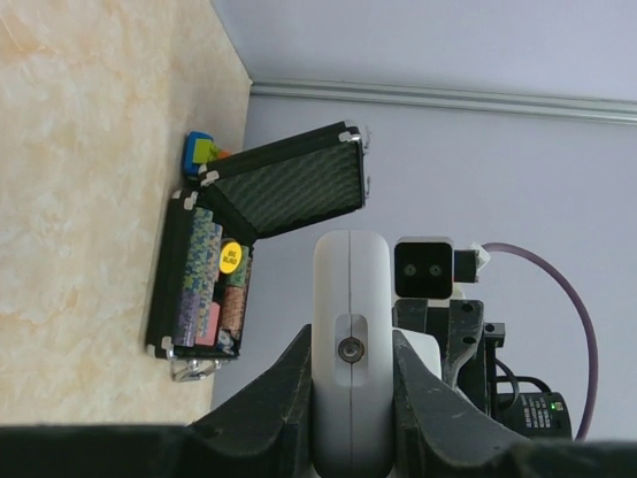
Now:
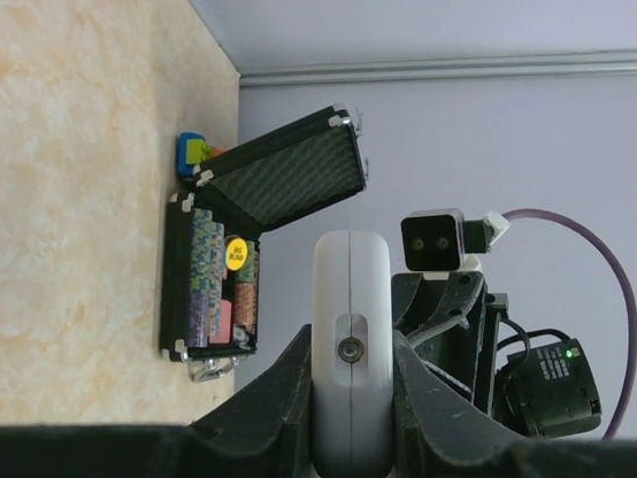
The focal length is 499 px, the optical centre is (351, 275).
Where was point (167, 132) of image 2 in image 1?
[177, 129]
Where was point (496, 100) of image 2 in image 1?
[499, 135]
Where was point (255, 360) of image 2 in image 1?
[237, 366]
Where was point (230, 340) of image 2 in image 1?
[214, 343]
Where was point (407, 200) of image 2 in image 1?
[400, 225]
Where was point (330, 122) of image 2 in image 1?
[340, 137]
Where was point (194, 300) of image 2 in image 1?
[186, 298]
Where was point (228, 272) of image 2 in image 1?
[220, 275]
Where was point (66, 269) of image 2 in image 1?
[65, 253]
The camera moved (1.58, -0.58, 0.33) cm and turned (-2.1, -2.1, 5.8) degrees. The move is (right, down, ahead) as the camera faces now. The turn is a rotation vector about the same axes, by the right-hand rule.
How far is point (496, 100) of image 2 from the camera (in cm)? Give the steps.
Same point in image 1: (499, 135)
Lens distortion: small
Corrected for the turn = (499, 135) rotated by (2.1, 2.1, -5.8) degrees = (505, 98)
Disparity in x = 505 - 496 = 9 px, too small to triangulate
Depth by eye: about 91.3 cm
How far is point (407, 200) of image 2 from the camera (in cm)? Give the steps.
Same point in image 1: (400, 225)
Lens distortion: small
Corrected for the turn = (400, 225) rotated by (2.1, 2.1, -5.8) degrees = (412, 201)
Disparity in x = 412 - 407 = 5 px, too small to triangulate
Depth by eye: about 90.9 cm
